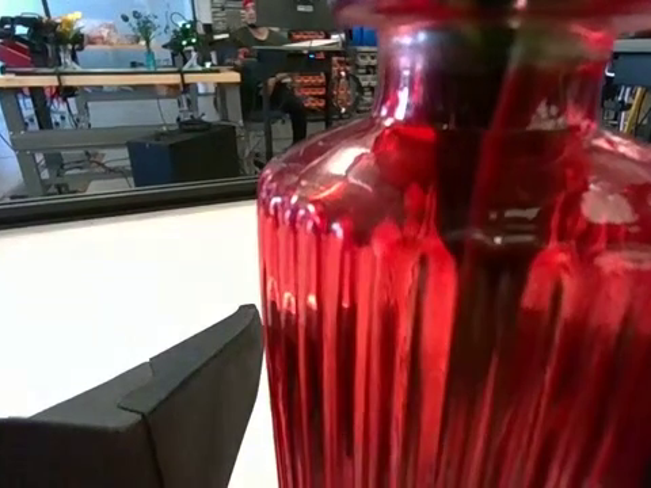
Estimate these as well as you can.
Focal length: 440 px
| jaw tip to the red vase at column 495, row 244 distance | 6 centimetres. |
